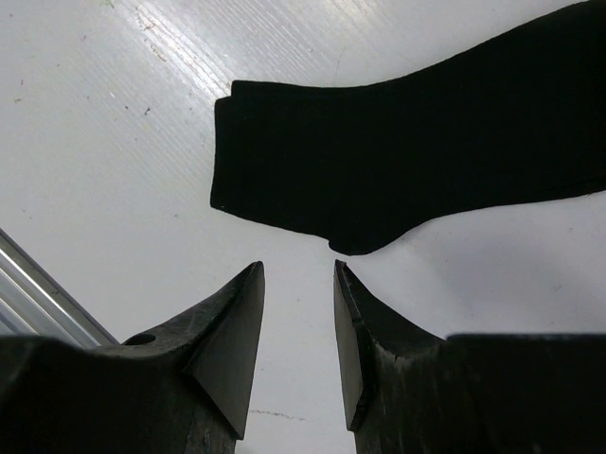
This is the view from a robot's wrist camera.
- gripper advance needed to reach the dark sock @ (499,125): 3.6 inches.
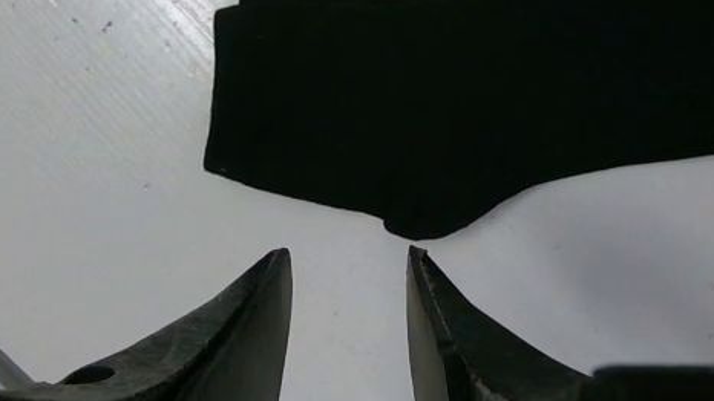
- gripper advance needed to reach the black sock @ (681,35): 4.4 inches.
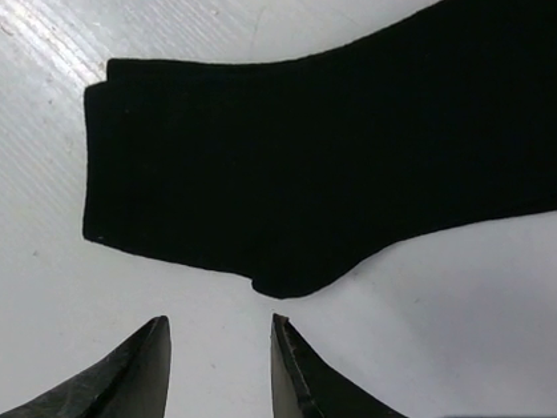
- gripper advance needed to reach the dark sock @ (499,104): 3.9 inches.
